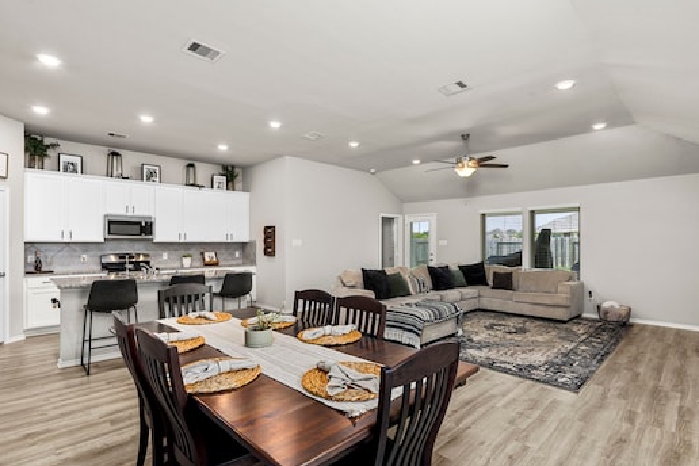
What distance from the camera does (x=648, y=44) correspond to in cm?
248

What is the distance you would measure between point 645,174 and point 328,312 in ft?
19.6

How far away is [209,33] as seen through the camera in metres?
2.81

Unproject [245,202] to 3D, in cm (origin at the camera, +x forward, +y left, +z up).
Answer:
(742, 207, 60)

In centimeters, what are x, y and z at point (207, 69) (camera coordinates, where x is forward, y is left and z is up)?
(339, 128, 147)

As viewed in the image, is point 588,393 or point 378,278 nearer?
point 588,393

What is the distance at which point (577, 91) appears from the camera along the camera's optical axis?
3.81 m

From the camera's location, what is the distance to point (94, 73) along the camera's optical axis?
3472 millimetres

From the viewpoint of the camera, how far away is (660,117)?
413 cm

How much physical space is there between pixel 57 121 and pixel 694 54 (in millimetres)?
6450

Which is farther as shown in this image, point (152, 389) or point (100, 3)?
point (100, 3)

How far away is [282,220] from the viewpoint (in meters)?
6.57

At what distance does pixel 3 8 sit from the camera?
2525mm

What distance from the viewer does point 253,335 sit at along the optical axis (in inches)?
81.5

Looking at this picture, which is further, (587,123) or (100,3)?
(587,123)

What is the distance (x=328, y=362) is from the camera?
171cm

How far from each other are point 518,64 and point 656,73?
101 cm

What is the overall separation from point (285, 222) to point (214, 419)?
5300 millimetres

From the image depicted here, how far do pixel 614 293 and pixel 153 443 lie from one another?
7050 millimetres

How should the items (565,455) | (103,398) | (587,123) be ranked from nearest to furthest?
(565,455) < (103,398) < (587,123)

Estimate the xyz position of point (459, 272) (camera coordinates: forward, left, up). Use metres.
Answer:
(7.19, -2.15, -0.79)

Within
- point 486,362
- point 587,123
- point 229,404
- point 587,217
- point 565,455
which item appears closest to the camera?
point 229,404

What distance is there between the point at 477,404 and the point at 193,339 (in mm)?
2288
